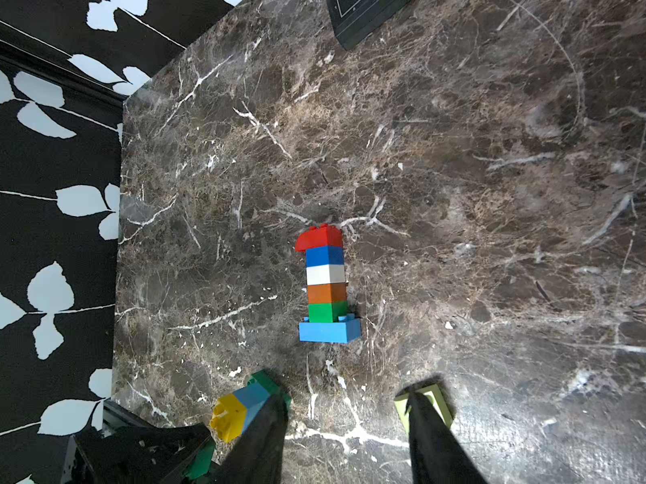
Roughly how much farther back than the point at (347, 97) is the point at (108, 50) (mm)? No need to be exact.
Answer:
about 299mm
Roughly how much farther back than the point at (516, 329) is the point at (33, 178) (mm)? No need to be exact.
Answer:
about 444mm
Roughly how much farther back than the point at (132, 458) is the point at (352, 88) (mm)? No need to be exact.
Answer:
about 112mm
